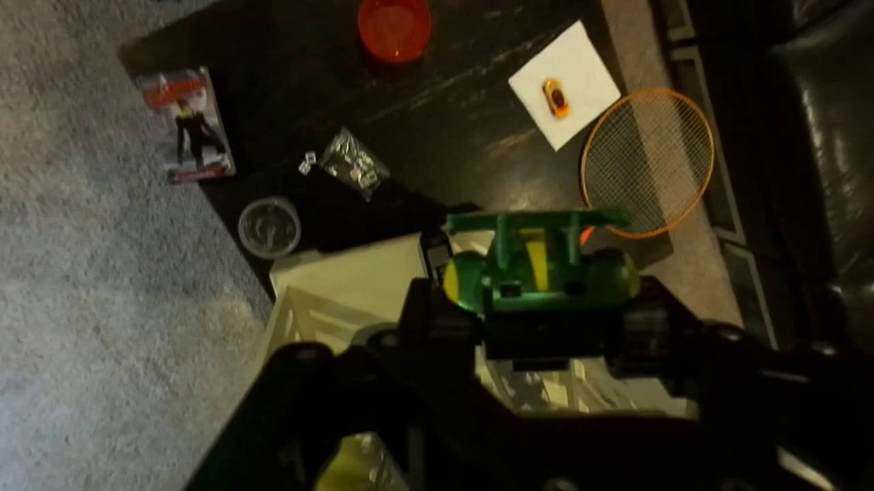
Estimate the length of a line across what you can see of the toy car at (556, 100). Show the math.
Physical span ≈ 7.9 cm
Edge pixels: (548, 78), (563, 117)
Span in pixels = √((563 − 548)² + (117 − 78)²) = 42 px
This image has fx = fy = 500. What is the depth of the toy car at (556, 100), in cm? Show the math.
Distance = focal length × physical span / span in pixels = 500 × 7.9 / 42 = 94.0 cm
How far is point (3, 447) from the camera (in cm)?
138.3
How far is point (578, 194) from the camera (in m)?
1.035
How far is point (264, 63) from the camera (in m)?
0.858
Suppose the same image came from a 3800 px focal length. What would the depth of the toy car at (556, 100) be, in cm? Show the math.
Distance = focal length × physical span / span in pixels = 3800 × 7.9 / 42 = 714.8 cm
